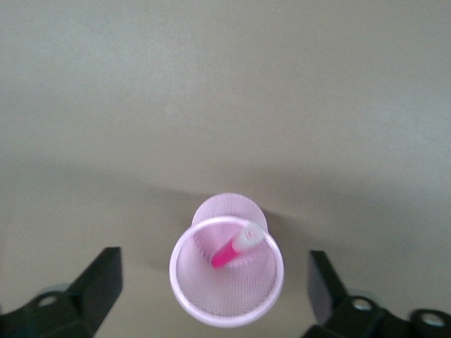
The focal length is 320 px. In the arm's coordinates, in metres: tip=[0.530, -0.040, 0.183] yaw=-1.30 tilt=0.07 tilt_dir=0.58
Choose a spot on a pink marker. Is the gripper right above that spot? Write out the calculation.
Pink marker: at (235, 249)
Where the gripper would land: (225, 225)
Offset right in the image ≈ 0.007 m
Offset up in the image ≈ -0.022 m
Image right, in the arm's axes = (cos(yaw), sin(yaw)) = (cos(-1.30), sin(-1.30)) = (0.267, -0.964)
Image up, in the arm's axes = (-sin(yaw), cos(yaw)) = (0.964, 0.267)
Move = offset right × image right + offset up × image up = 0.007 × (0.267, -0.964) + (-0.022) × (0.964, 0.267) = (-0.019, -0.013) m
New position = tip + move = (0.530, -0.040) + (-0.019, -0.013) = (0.511, -0.053) m
Distance to move = √((-0.019)² + (-0.013)²) = 0.023 m
Lined up (within 0.02 m)? 0.023 ≥ 0.02, so no
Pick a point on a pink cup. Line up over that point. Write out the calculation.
Pink cup: at (190, 286)
Where the gripper would land: (225, 225)
Offset right in the image ≈ -0.033 m
Offset up in the image ≈ -0.059 m
Image right, in the arm's axes = (cos(yaw), sin(yaw)) = (cos(-1.30), sin(-1.30)) = (0.267, -0.964)
Image up, in the arm's axes = (-sin(yaw), cos(yaw)) = (0.964, 0.267)
Move = offset right × image right + offset up × image up = -0.033 × (0.267, -0.964) + (-0.059) × (0.964, 0.267) = (-0.066, 0.016) m
New position = tip + move = (0.530, -0.040) + (-0.066, 0.016) = (0.464, -0.024) m
Distance to move = √((-0.066)² + 0.016²) = 0.068 m
Already lined up (within 0.02 m)? 0.068 ≥ 0.02, so no
